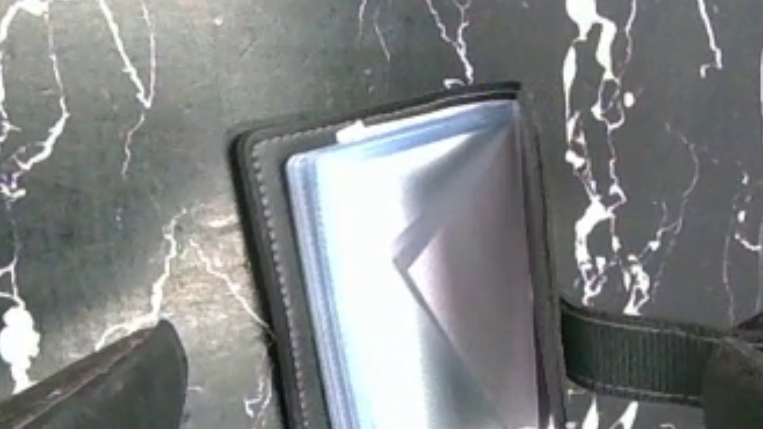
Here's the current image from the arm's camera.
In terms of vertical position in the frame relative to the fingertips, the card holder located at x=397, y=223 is further up.
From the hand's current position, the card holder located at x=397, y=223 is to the left.
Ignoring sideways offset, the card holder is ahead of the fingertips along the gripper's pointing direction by 7.6 cm.
